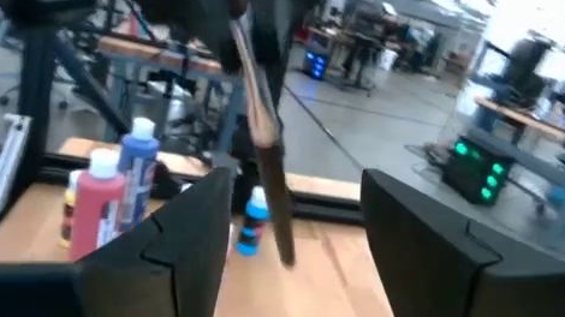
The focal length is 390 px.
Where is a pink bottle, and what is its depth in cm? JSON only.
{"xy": [101, 185], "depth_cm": 40.6}
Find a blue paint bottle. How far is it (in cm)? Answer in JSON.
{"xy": [138, 141], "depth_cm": 52.6}
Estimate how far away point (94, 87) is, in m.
0.584
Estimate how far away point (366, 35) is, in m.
5.528
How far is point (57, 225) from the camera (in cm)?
53.6
